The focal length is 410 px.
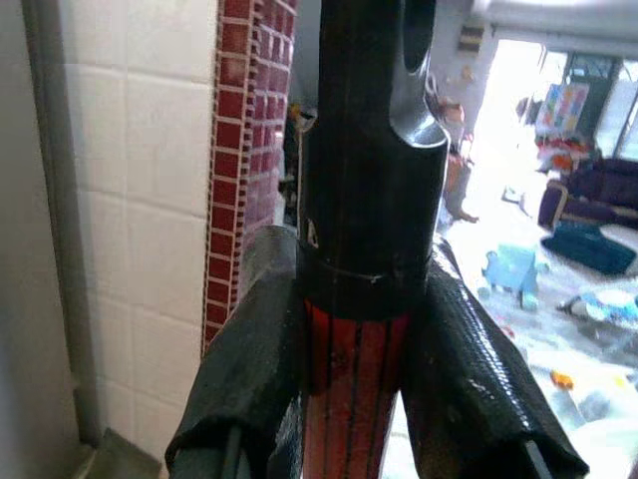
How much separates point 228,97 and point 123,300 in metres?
0.48

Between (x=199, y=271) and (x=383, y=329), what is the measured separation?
0.72 meters

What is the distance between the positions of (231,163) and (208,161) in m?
0.04

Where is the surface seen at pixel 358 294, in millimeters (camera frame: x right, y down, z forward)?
(6, 9, 65)

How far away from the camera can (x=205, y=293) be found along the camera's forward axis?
0.76 metres

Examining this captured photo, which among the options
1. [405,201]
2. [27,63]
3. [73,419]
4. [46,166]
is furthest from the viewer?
[73,419]

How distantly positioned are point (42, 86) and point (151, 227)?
28.2 cm

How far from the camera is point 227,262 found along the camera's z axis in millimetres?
719

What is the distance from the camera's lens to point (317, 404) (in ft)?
0.27

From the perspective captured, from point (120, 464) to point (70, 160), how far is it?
2.287ft

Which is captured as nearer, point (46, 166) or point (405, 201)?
point (405, 201)

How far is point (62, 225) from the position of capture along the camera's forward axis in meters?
0.75

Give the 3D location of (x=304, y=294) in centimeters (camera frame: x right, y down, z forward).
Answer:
(-0.3, 1.0, 7.2)

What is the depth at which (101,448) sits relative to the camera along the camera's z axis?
95.0cm

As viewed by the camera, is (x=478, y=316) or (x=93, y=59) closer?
(x=478, y=316)

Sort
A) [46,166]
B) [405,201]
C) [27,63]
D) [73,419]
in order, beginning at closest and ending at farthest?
1. [405,201]
2. [27,63]
3. [46,166]
4. [73,419]

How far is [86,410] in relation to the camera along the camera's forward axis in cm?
89.3

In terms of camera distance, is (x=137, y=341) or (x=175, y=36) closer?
(x=175, y=36)

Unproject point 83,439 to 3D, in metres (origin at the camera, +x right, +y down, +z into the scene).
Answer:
(-0.530, 0.443, 0.900)

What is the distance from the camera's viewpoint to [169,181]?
2.332 feet

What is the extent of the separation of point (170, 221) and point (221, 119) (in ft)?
0.72

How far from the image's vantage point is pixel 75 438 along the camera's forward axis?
857 millimetres

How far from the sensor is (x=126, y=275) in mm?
808
